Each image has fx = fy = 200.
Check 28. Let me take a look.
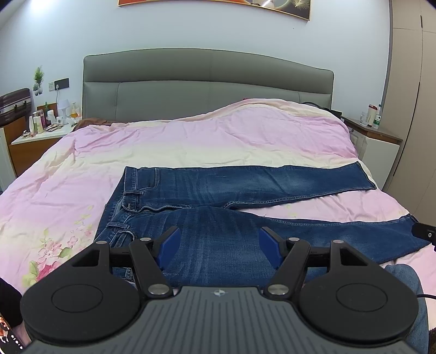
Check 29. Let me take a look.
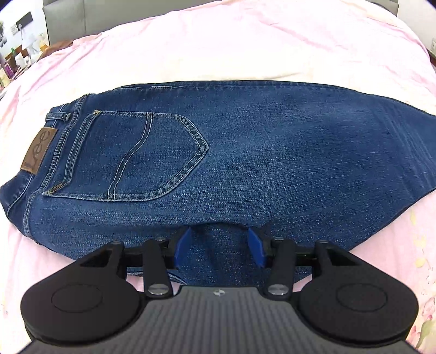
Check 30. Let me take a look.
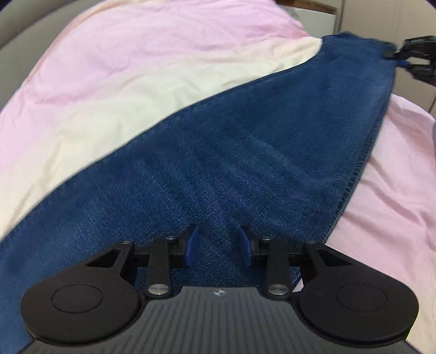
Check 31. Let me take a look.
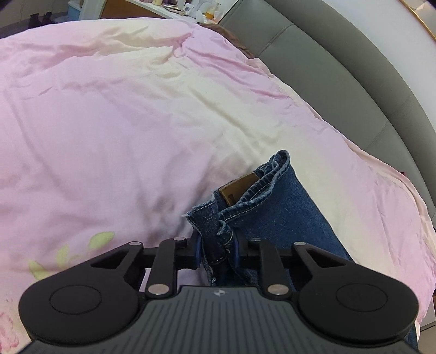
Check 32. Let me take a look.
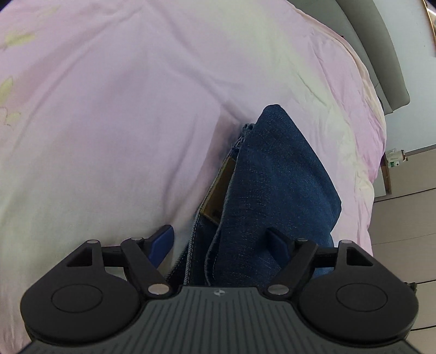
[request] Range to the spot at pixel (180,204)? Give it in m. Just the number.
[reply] 0.17
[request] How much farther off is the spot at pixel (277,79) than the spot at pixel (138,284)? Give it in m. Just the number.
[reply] 0.27
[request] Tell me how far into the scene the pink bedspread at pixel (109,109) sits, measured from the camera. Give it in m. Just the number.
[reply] 0.14
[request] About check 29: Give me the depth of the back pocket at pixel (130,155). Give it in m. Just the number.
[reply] 0.20
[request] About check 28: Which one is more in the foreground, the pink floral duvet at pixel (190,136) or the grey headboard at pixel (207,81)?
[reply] pink floral duvet
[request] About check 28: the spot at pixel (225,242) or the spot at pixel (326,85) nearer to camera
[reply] spot at pixel (225,242)
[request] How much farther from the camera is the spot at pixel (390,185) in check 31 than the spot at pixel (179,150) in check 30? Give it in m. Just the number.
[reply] 0.40
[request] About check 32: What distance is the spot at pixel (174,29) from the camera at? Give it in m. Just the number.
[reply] 0.19
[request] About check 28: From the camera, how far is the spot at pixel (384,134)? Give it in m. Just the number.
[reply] 1.26
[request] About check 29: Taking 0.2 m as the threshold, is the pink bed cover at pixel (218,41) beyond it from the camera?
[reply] yes
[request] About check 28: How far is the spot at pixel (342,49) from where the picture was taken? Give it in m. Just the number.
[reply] 1.24
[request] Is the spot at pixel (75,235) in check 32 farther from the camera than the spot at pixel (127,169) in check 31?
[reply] no
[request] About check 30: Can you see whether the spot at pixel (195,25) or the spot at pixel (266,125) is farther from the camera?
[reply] spot at pixel (195,25)
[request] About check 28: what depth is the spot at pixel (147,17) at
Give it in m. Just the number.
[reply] 1.03
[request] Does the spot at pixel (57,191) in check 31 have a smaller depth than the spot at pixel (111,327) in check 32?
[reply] no
